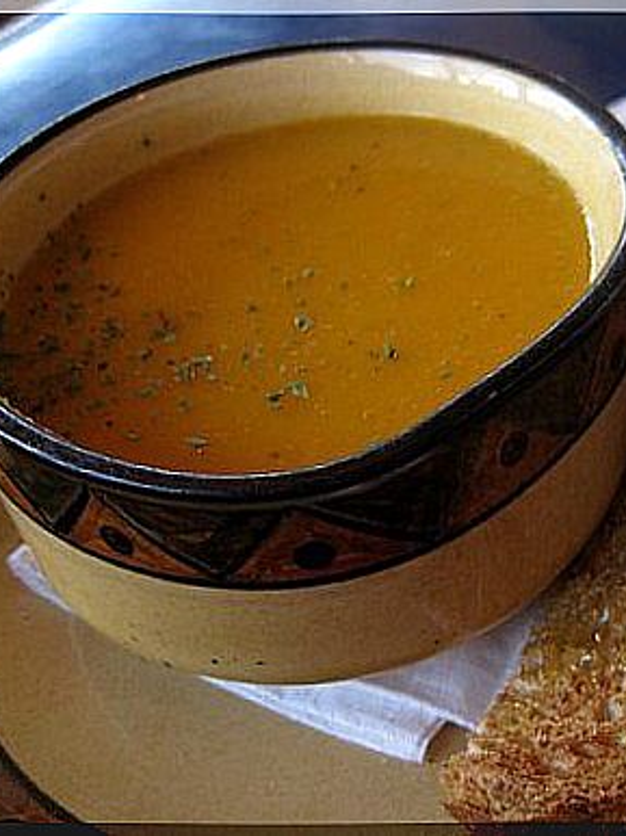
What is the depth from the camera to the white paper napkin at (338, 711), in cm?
21.1
